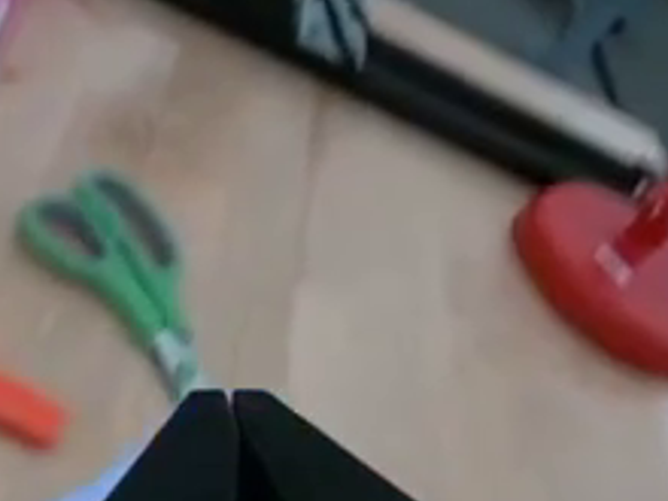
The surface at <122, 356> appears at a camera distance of 42 cm.
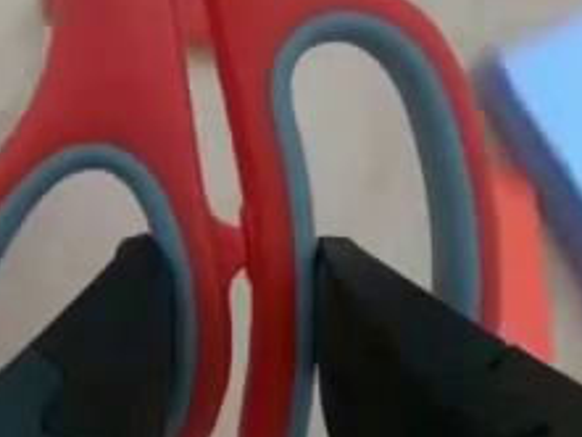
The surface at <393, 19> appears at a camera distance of 11 cm.
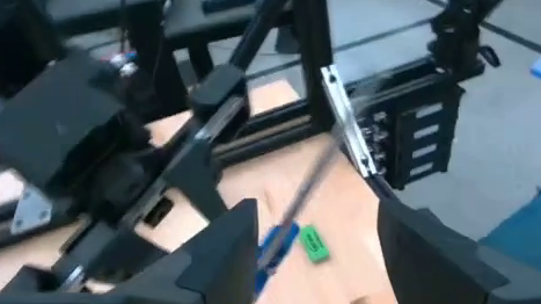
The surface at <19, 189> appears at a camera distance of 57 cm.
